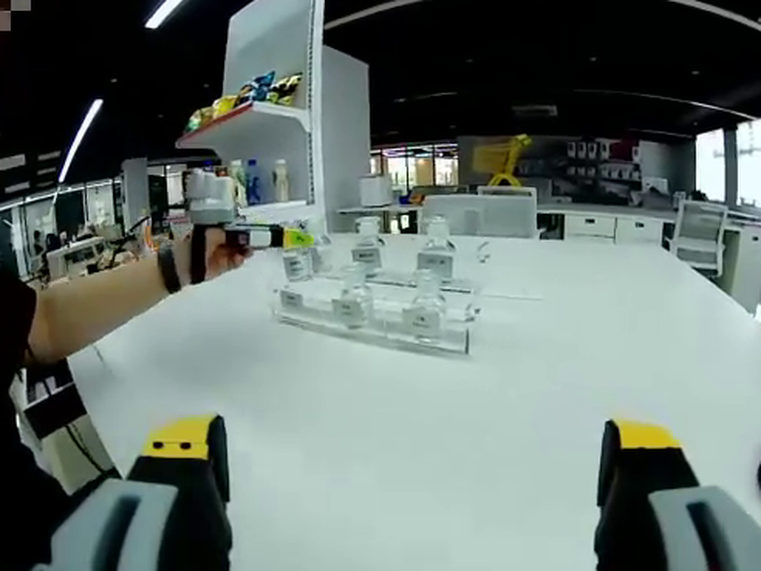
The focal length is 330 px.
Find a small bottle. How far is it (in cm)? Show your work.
Location: (354, 305)
Endpoints: (352, 265), (352, 327)
Size in pixels = 327 - 265 = 62 px
True size: about 9.2 cm
Depth = focal length * true size / size in pixels = 330 * 9.2 / 62 = 49.0 cm
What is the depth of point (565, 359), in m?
0.359
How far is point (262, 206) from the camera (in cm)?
104.5
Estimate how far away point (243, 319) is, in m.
0.512
